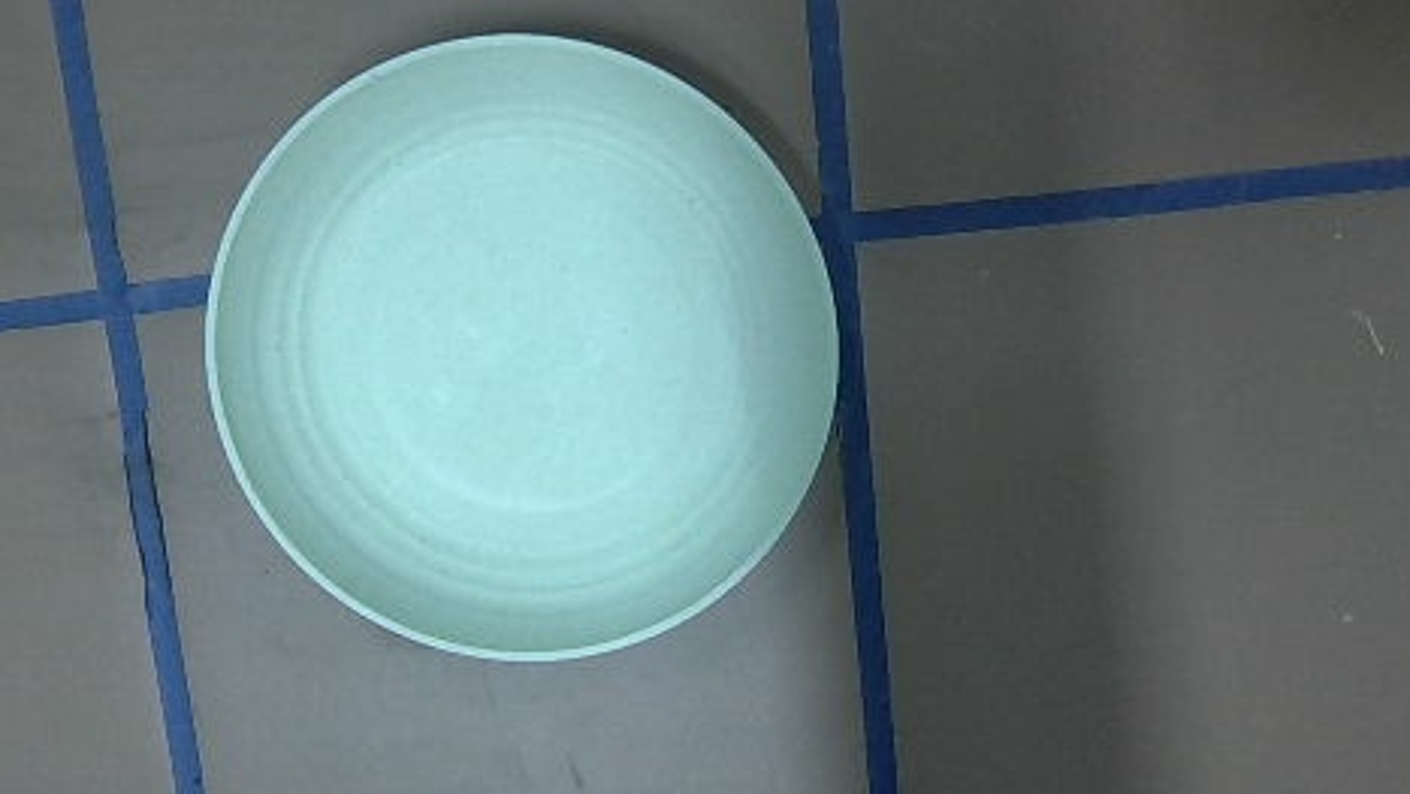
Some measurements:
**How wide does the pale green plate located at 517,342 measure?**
7.9 in

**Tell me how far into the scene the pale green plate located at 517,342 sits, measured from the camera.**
18.4 in

